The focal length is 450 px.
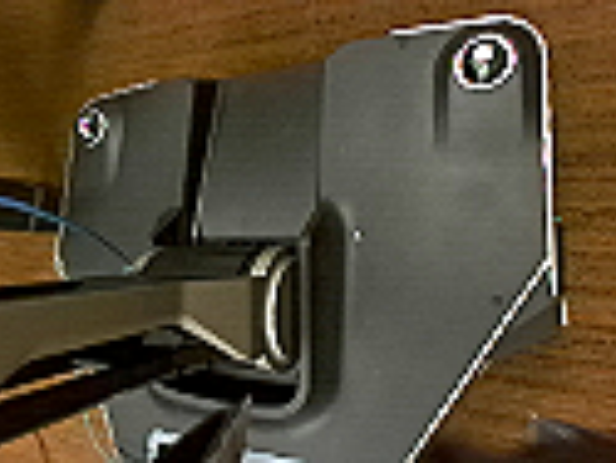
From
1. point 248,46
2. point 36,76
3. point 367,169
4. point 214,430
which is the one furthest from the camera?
point 36,76

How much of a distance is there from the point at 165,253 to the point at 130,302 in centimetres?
18.2

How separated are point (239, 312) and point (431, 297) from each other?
7.14 inches

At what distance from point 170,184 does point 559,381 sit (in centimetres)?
53.5

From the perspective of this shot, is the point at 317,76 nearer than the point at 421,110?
No

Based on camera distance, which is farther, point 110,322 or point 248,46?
point 248,46

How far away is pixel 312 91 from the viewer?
560 mm

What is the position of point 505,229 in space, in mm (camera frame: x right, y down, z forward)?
(182, -2, 406)

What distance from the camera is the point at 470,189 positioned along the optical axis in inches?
16.65

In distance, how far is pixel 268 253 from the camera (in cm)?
43.2

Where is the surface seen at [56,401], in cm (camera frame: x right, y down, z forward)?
(-15.0, 10.2, 26.9)

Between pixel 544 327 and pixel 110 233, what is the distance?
54.2 centimetres

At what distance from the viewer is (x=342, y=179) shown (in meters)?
0.48

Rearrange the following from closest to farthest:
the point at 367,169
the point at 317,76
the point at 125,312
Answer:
1. the point at 125,312
2. the point at 367,169
3. the point at 317,76

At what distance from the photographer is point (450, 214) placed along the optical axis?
427mm

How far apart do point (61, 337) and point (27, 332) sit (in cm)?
2.0

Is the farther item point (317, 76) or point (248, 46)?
point (248, 46)

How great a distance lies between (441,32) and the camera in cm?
44.9

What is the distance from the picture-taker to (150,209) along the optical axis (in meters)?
0.59

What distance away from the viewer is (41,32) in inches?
39.95

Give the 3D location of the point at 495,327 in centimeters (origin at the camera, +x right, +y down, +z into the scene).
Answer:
(16.8, 8.6, 39.5)

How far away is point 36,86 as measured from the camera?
3.383 feet

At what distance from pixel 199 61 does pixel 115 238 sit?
414 mm
